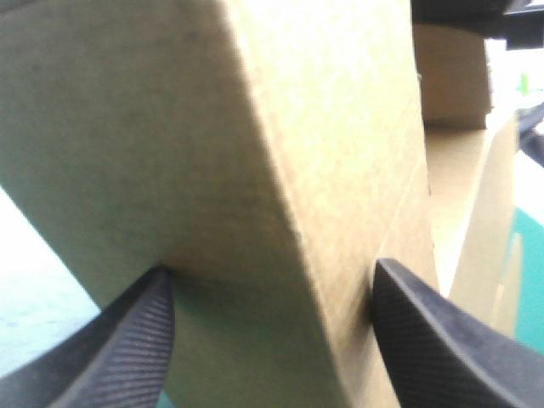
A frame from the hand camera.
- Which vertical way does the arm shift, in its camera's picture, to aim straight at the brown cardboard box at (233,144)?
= up
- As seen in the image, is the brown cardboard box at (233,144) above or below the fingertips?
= above
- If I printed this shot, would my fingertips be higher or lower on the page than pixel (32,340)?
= higher
